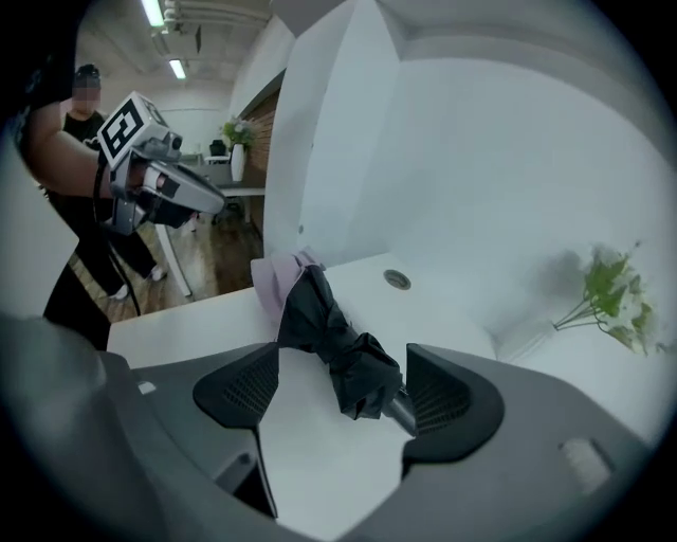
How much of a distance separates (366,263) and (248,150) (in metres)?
2.34

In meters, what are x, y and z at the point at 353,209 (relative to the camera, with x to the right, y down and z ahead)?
(0.046, -0.201, 0.518)

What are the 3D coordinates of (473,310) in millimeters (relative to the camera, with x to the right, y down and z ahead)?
(301, 96, 294)

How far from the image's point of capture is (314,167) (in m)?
0.36

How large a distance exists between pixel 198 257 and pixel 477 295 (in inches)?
74.16

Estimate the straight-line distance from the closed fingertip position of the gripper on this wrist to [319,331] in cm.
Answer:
5.2

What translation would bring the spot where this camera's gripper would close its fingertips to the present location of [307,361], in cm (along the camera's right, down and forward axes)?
(-3.1, 5.5, 6.2)

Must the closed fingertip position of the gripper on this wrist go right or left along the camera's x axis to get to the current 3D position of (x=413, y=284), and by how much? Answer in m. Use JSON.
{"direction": "right", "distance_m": 0.174}

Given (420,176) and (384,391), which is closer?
(384,391)

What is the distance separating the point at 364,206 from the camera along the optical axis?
1.587 ft

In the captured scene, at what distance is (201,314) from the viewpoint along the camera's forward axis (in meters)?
0.17

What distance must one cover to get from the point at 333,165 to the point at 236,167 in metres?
0.72

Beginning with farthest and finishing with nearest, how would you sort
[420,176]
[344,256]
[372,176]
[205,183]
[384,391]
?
[344,256], [372,176], [420,176], [205,183], [384,391]

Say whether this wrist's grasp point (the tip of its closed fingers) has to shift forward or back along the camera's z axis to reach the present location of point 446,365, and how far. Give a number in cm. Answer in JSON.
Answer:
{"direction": "back", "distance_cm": 5.5}

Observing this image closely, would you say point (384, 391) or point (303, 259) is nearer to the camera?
point (384, 391)

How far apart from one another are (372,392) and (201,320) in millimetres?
219

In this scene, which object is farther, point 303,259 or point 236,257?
point 236,257

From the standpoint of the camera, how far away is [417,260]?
38.7 centimetres

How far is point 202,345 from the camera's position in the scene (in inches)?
5.62

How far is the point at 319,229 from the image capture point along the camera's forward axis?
19.25 inches

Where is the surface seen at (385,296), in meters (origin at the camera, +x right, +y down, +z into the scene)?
(0.085, 0.053, 0.291)

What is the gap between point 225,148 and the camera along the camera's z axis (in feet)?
7.84

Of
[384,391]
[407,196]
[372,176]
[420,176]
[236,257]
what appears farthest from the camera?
[236,257]

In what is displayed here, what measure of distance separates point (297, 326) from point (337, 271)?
6.88 inches

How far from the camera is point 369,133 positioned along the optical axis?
14.69 inches

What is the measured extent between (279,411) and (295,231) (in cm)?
43.1

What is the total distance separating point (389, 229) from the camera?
1.414ft
